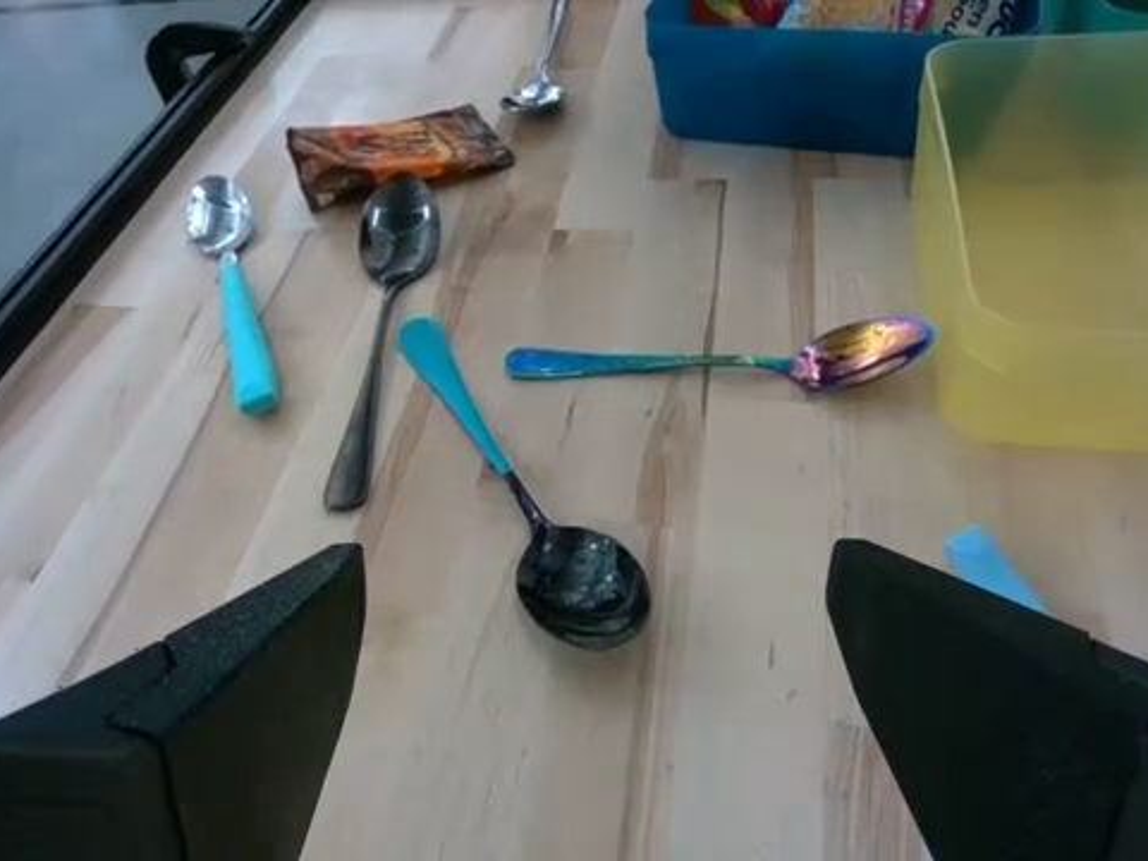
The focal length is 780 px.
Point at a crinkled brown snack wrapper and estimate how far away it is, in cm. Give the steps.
Location: (443, 144)
Opposite edges: (296, 171), (488, 128)
Span in pixels = √((488 - 296)² + (171 - 128)²) = 197 px
Physical span ≈ 12.1 cm
Depth = focal length × physical span / span in pixels = 780 × 12.1 / 197 = 47.9 cm
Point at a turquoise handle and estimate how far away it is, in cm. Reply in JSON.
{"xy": [422, 343], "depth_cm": 36.6}
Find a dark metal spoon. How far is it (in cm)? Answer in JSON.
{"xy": [402, 218], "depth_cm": 39.6}
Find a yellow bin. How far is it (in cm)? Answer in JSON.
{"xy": [1103, 151], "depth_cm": 37.0}
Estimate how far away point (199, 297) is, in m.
0.42
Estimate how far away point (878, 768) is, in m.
0.23
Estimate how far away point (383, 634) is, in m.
0.28
